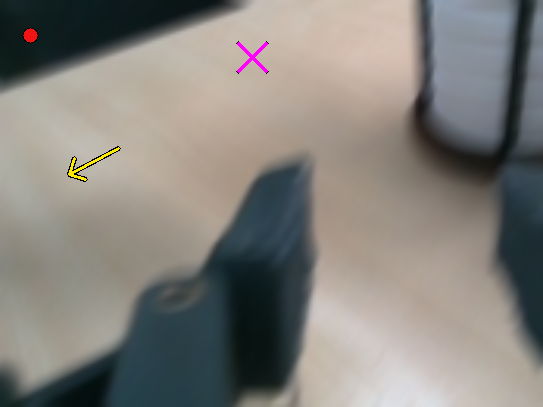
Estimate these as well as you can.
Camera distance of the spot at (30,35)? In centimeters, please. About 110.2 centimetres
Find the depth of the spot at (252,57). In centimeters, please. About 40.9 centimetres
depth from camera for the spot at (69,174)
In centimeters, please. About 31.9 centimetres
